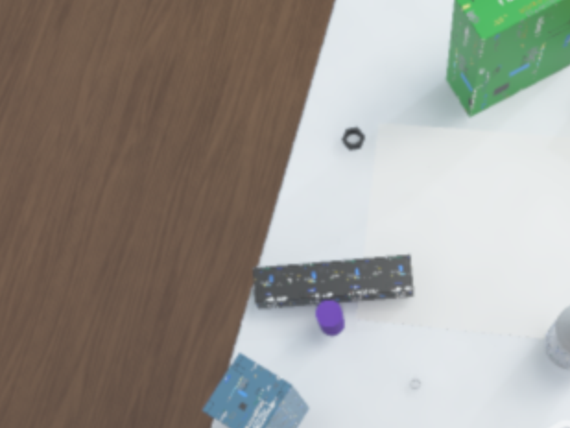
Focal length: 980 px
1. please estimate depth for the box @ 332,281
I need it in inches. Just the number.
45.8
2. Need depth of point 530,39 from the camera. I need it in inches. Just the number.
44.0
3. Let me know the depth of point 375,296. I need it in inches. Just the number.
46.0
